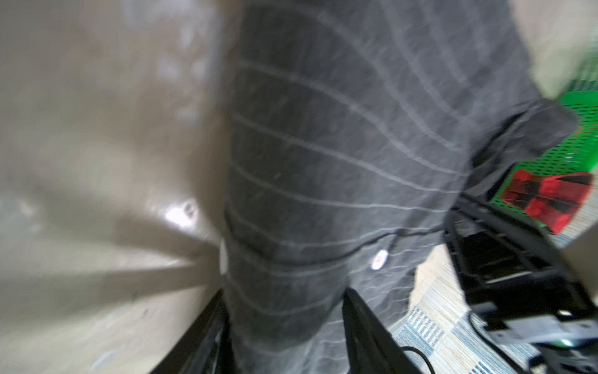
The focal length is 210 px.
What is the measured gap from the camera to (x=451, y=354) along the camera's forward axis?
66.6 cm

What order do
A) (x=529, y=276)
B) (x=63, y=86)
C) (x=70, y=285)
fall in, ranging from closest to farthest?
(x=63, y=86) < (x=70, y=285) < (x=529, y=276)

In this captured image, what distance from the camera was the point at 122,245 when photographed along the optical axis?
70 millimetres

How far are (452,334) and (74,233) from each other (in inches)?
37.87

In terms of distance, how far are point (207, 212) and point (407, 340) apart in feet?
3.197

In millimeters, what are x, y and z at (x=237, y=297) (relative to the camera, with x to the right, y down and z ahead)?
(-18, 39, 75)

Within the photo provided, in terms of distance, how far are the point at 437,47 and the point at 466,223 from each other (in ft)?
0.569

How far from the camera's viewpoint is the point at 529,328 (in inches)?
5.78

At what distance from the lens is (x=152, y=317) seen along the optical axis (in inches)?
3.57

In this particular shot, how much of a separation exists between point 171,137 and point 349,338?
0.338ft

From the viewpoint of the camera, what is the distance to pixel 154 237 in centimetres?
7.6

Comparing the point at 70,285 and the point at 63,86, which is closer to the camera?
the point at 63,86

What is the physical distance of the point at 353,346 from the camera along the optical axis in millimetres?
87

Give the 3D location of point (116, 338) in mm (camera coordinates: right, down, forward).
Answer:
(-70, 60, 85)

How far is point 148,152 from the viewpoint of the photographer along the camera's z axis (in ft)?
0.203

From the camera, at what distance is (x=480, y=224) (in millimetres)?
165

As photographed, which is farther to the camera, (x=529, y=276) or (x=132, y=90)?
(x=529, y=276)
